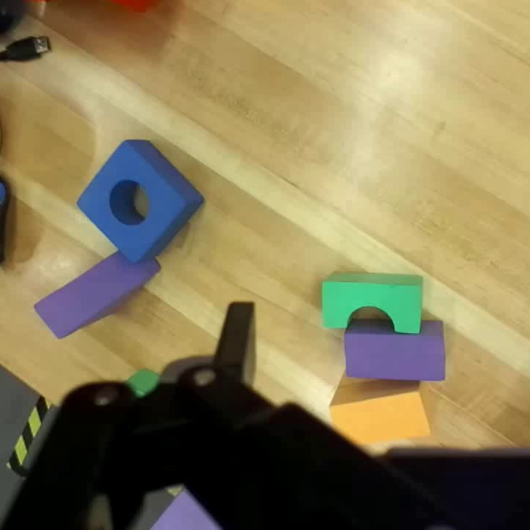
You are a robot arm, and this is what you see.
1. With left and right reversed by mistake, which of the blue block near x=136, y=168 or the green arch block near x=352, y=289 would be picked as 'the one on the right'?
the blue block
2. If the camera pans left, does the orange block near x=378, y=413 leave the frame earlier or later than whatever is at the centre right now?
earlier
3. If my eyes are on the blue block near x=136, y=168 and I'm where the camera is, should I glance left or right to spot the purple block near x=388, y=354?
right
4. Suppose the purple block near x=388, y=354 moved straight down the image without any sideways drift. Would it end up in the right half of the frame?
yes
